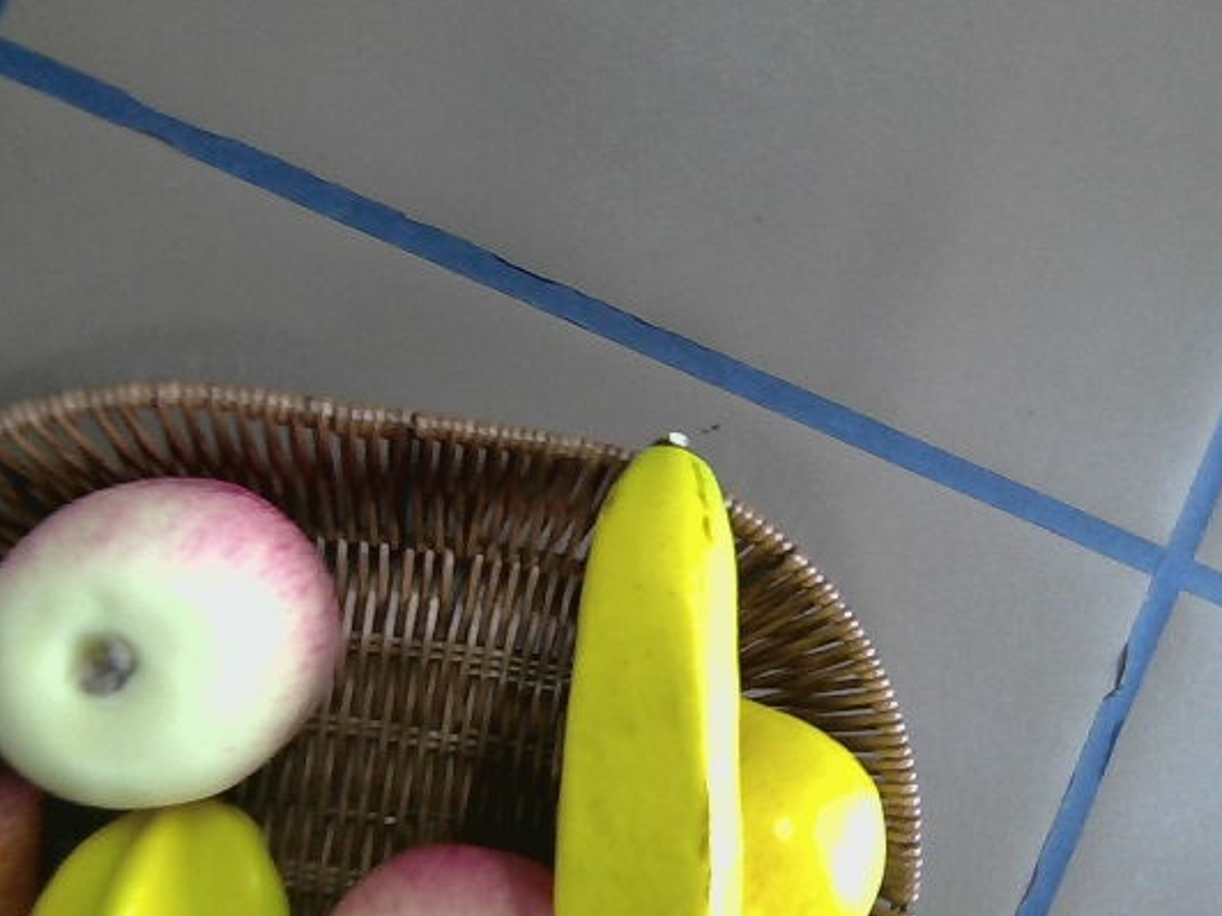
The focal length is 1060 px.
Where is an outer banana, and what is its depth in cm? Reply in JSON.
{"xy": [647, 861], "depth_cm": 21.7}
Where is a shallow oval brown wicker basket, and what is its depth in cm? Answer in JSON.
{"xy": [449, 523], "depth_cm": 30.0}
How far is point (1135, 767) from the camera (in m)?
0.348
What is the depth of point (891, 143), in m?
0.333
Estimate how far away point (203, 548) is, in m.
0.244
